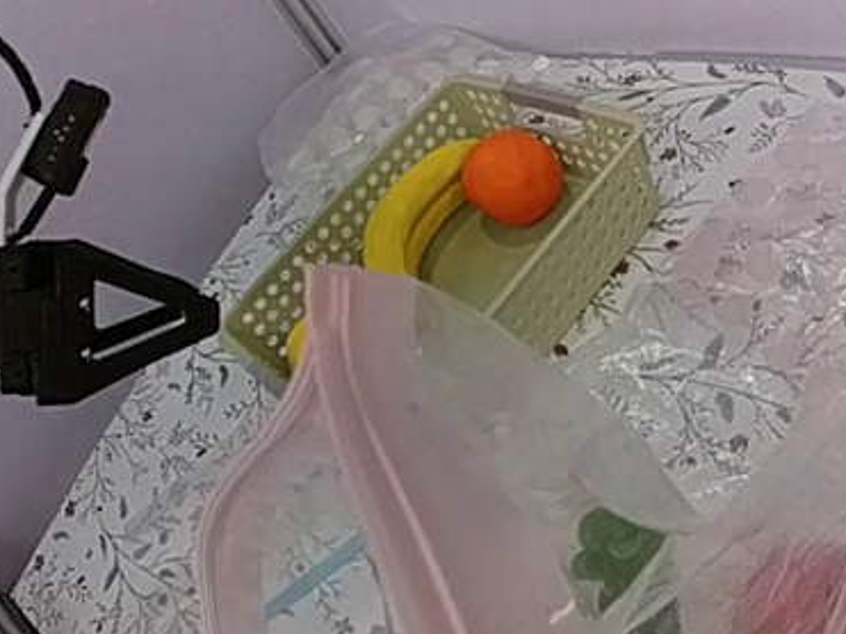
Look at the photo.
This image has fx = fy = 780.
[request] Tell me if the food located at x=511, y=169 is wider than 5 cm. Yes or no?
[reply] Yes.
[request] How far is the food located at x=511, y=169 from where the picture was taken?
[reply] Approx. 22.1 in.
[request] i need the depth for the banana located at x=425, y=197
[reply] Approx. 23.4 in.
